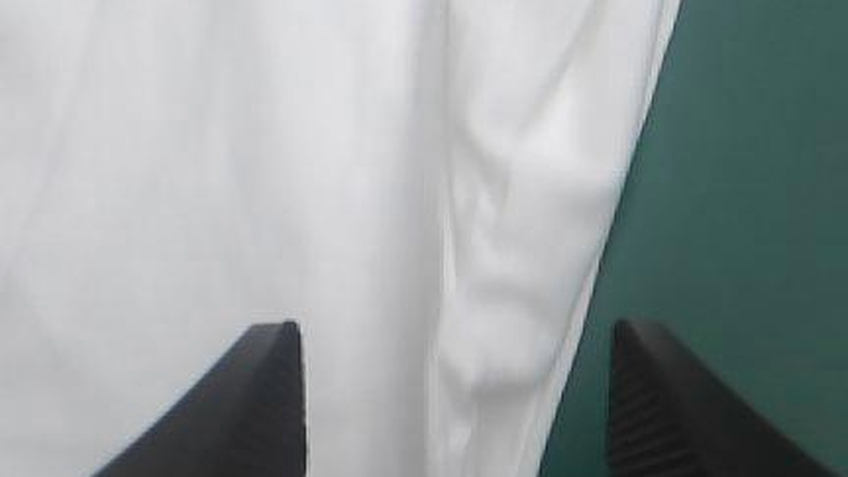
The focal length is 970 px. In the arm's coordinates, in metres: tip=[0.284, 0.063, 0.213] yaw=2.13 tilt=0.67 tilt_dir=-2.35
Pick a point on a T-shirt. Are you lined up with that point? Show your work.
T-shirt: pixel (205, 46)
Going straight down, the gripper lands at: (532, 412)
Gap right in the picture ≈ -0.096 m
Gap up in the picture ≈ 0.104 m
Picture right, in the arm's axes = (cos(yaw), sin(yaw)) = (cos(2.13), sin(2.13)) = (-0.531, 0.848)
Picture up, in the arm's axes = (-sin(yaw), cos(yaw)) = (-0.848, -0.531)
Move = gap right × picture right + gap up × picture up = -0.096 × (-0.531, 0.848) + 0.104 × (-0.848, -0.531) = (-0.037, -0.137) m
New position = tip + move = (0.284, 0.063) + (-0.037, -0.137) = (0.247, -0.074) m
Distance to move = √((-0.037)² + (-0.137)²) = 0.142 m
Lined up (within 0.02 m)? 0.142 ≥ 0.02, so no
